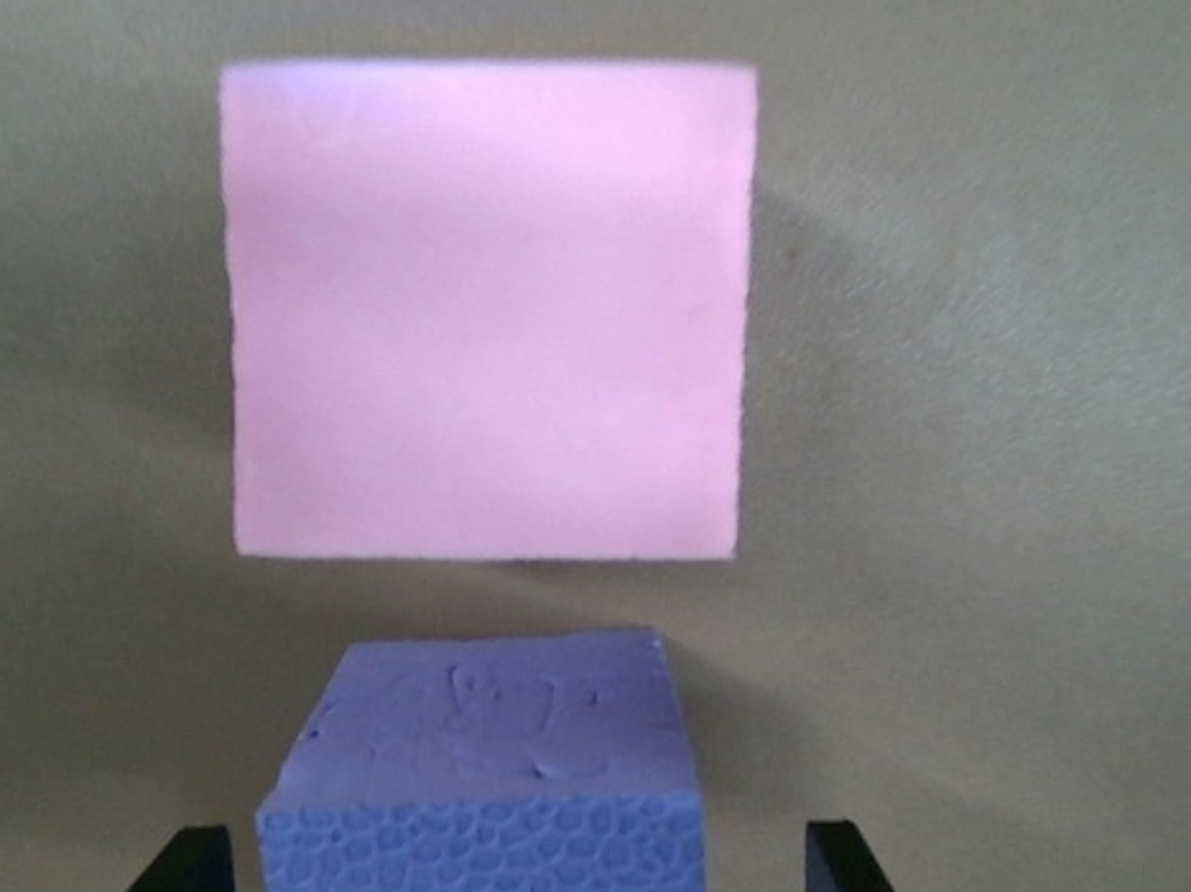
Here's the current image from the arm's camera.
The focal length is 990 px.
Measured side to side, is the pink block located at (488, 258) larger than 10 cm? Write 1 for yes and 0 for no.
0
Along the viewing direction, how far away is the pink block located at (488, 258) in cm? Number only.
11.5
